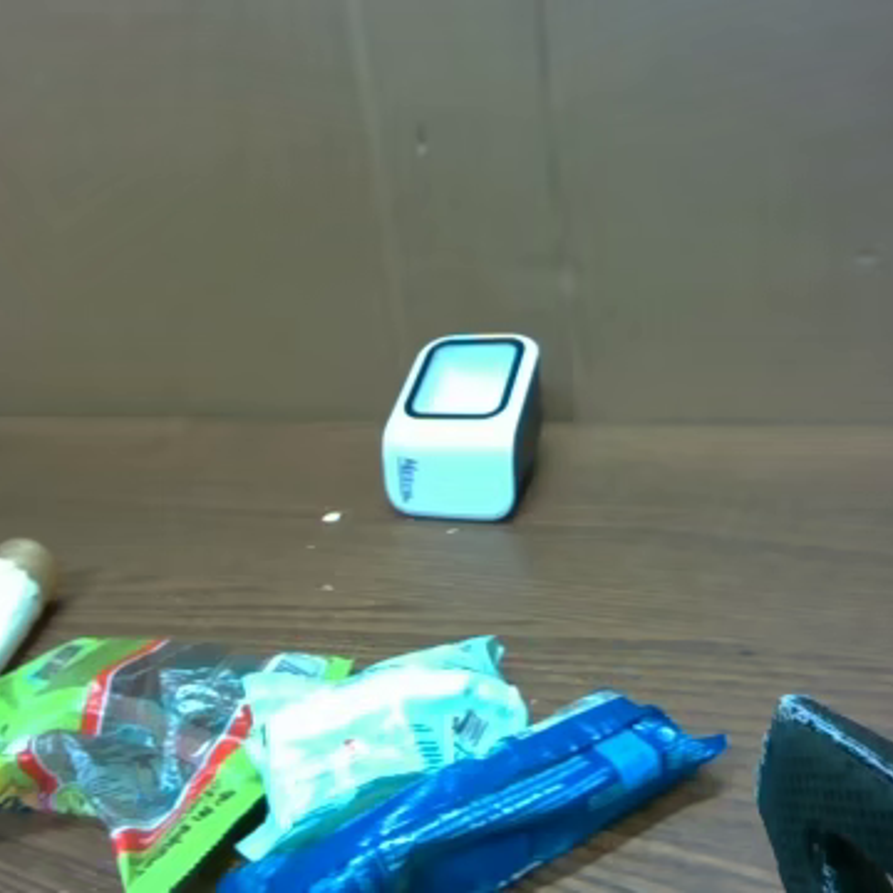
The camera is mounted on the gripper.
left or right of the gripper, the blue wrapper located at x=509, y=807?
right
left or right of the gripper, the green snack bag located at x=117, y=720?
left
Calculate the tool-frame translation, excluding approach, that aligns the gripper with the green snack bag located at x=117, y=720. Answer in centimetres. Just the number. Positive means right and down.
-11.6, 19.8
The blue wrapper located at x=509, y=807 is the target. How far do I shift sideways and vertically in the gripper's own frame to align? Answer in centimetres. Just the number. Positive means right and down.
4.8, 15.5
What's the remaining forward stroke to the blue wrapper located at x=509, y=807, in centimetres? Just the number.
12.5
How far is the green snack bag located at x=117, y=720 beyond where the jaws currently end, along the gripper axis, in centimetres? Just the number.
21.0
